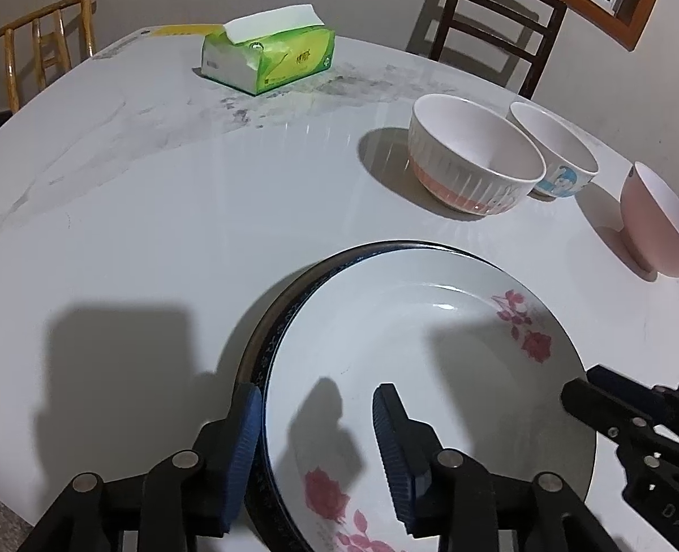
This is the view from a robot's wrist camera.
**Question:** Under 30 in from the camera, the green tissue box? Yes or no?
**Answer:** Yes.

